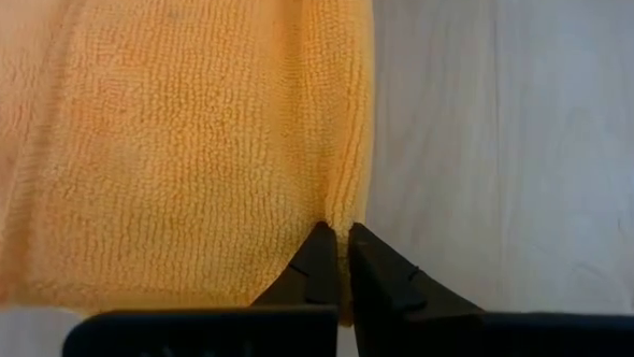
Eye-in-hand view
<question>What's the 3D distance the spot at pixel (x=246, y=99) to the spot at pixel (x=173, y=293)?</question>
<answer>I get 6.6 centimetres.</answer>
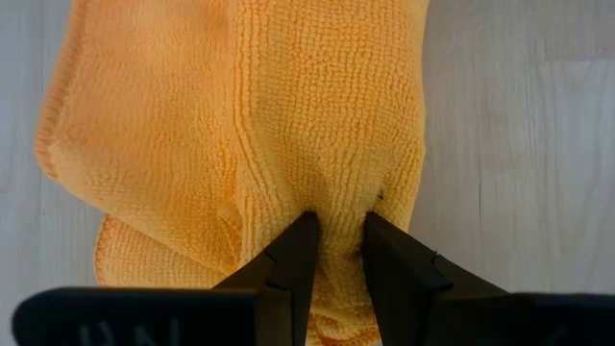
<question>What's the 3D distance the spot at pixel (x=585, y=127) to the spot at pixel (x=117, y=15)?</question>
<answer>I get 16.5 centimetres.</answer>
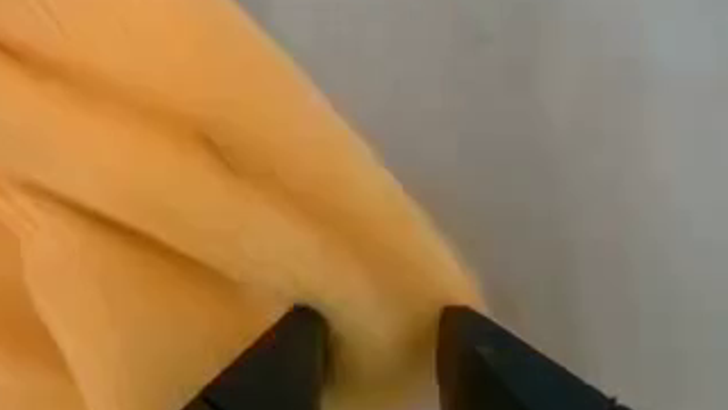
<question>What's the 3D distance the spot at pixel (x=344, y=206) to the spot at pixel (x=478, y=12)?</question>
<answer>I get 4.6 centimetres.</answer>
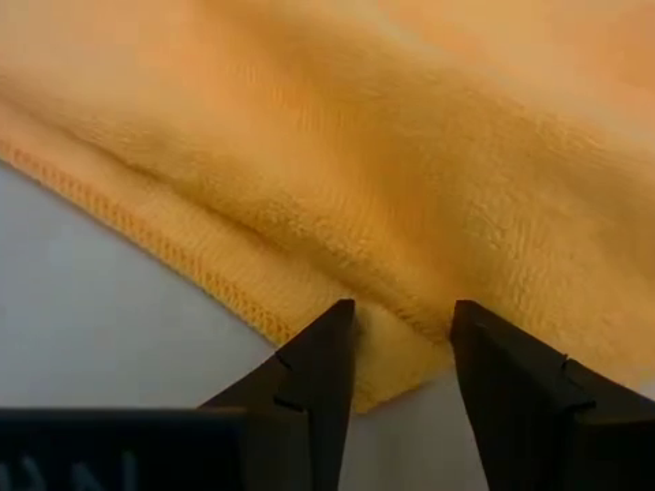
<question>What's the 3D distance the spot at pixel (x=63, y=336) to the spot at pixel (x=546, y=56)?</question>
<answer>I get 14.6 centimetres.</answer>
